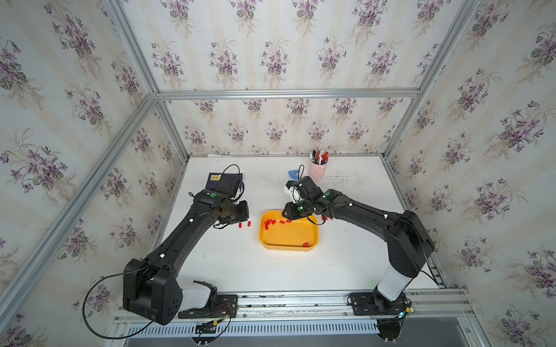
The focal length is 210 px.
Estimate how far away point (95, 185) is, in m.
0.62
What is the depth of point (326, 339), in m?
0.70
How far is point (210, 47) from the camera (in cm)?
83.5
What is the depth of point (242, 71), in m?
0.92
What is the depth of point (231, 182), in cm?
65.1
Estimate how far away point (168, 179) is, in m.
1.10
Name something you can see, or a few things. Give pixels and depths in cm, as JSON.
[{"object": "dark blue notebook", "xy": [213, 178], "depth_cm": 109.6}, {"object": "aluminium front rail", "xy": [450, 314], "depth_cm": 73.3}]
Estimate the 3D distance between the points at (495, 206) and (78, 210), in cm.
124.3
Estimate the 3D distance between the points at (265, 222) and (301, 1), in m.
0.86
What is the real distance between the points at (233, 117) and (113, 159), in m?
0.56
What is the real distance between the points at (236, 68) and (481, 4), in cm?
88.9
